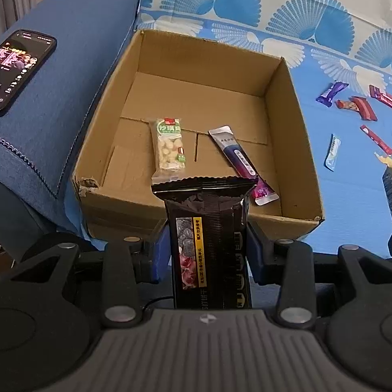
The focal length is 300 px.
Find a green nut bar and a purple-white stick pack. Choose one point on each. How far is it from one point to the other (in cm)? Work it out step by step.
Green nut bar: at (170, 147), depth: about 43.7 cm
Purple-white stick pack: at (242, 162), depth: about 46.6 cm
Gap in the image plane: about 11.1 cm
Depth gap = 46.6 - 43.7 = 2.9 cm
Total distance = sqrt(gap in the image plane^2 + depth gap^2) = sqrt(11.1^2 + 2.9^2) = 11.5 cm
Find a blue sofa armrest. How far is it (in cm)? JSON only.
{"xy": [68, 55], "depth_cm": 39.5}
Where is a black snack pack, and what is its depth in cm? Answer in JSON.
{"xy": [209, 247], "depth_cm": 13.6}
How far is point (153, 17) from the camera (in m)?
0.753
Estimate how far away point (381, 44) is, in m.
0.790
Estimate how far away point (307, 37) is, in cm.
79.9
